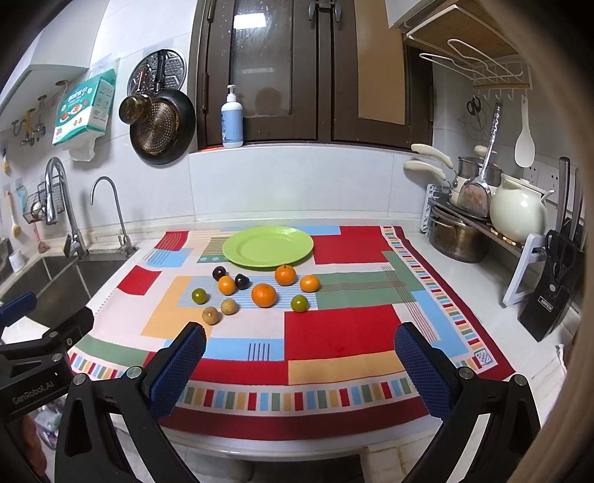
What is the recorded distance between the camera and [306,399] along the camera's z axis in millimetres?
225

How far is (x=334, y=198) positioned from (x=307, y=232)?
0.410ft

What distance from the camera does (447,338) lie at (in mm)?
292

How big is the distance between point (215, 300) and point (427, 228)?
64.1 centimetres

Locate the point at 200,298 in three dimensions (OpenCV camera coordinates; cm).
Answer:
(-17.3, 7.4, 36.4)

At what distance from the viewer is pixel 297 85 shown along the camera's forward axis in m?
0.53

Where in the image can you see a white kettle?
[518, 214]

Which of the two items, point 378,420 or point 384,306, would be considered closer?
point 378,420

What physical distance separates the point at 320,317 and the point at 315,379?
116 mm

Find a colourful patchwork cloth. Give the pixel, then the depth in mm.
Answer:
[334,327], 331 mm

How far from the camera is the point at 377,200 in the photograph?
642 millimetres

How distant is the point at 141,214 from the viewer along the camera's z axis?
0.61m

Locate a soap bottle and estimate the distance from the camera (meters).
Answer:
[232, 119], 0.512 meters

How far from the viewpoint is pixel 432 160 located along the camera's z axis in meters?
0.58

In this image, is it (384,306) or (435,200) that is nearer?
(384,306)

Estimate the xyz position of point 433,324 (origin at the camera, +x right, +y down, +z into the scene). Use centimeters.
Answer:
(22.0, 11.5, 32.1)

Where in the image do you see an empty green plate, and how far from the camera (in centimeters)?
(268, 246), 56.4 centimeters

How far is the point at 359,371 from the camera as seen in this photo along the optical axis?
258mm

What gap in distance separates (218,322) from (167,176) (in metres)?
0.48

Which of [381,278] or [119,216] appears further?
[119,216]

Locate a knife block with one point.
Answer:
(537,316)

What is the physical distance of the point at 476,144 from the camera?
50.7cm
